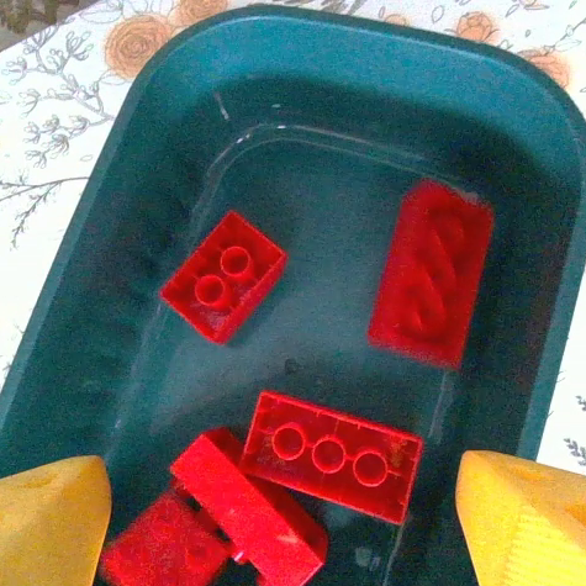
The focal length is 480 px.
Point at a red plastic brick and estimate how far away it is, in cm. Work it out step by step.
Position in the image: (343, 459)
Edges: (250, 431), (414, 482)
Span in the image = sqrt((414 - 250)^2 + (482 - 431)^2) = 172 px
True span: about 6.3 cm
Distance = focal length * true span / span in the image = 480 * 6.3 / 172 = 17.6 cm
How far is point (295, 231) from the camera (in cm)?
22.3
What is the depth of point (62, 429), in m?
0.187
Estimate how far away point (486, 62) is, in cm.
16.3
